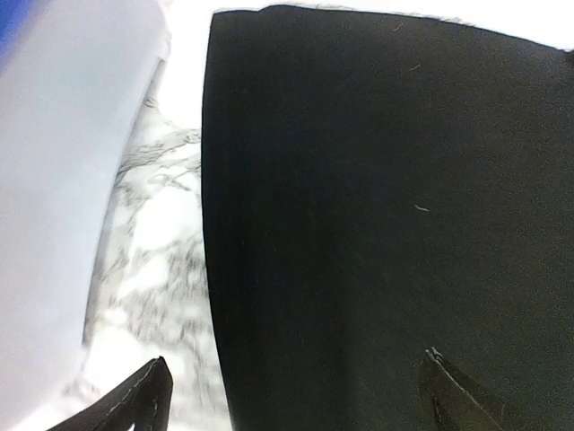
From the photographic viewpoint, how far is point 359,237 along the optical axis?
201 millimetres

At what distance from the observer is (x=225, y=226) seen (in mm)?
198

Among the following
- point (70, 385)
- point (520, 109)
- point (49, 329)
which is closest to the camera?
point (49, 329)

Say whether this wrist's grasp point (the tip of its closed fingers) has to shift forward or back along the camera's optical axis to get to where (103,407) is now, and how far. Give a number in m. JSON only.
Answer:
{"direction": "back", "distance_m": 0.034}

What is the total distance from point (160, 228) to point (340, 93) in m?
0.163

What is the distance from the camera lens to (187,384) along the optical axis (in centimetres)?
18.5

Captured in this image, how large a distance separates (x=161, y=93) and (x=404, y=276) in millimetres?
227

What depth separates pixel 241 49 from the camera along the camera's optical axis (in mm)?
214

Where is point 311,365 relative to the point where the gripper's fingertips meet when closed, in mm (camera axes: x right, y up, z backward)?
(12, -45, -97)

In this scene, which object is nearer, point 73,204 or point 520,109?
point 73,204

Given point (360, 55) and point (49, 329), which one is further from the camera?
point (360, 55)

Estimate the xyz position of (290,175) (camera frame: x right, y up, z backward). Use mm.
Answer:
(-2, 31, -203)

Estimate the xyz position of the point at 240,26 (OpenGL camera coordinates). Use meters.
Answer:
(-0.044, 0.165, -0.217)

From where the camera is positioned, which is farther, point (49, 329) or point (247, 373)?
point (247, 373)

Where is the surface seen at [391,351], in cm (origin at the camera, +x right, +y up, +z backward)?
(7.0, -9.2, -19.3)

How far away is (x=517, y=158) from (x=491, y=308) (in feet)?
0.438

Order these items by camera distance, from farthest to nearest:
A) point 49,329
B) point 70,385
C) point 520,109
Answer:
point 520,109 → point 70,385 → point 49,329

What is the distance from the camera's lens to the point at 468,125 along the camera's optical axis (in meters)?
0.215

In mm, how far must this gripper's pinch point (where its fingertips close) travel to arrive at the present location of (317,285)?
105

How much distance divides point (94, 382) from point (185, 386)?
0.265 ft

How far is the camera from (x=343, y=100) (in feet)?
0.692

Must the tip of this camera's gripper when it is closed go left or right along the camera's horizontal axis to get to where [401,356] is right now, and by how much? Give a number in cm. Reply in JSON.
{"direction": "right", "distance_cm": 7.7}

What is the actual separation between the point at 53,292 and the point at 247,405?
5.76 inches

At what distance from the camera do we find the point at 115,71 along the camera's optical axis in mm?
140

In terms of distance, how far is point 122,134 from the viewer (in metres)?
0.174

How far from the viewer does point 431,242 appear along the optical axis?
0.203 meters

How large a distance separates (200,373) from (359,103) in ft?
0.741
